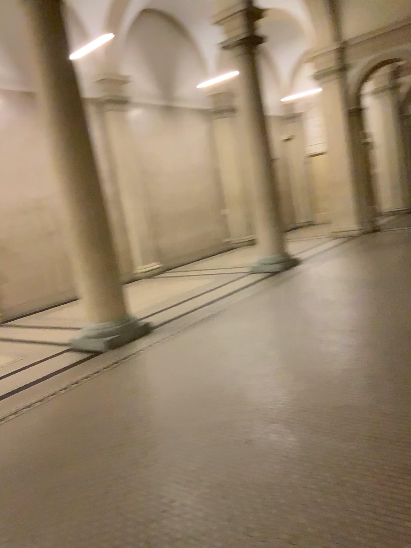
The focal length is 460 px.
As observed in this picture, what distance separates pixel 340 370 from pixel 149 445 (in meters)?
1.54

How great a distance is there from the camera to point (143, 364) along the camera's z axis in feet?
14.8

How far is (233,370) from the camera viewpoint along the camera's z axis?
3898 millimetres

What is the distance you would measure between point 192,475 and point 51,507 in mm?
757

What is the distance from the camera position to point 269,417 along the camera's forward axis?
2.93m

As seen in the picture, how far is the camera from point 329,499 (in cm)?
208

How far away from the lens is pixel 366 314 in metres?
4.66

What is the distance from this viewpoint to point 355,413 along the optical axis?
279 cm

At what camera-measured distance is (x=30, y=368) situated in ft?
16.1

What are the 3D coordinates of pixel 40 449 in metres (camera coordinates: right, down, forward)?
(-1.10, 1.22, 3.06)

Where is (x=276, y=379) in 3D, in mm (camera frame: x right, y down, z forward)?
(556, 860, 3533)

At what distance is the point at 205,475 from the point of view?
2.43 m

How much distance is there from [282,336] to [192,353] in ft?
3.00

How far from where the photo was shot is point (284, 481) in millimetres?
2254

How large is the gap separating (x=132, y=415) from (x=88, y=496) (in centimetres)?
93

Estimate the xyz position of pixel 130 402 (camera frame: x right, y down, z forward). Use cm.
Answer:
(-58, 106, 360)
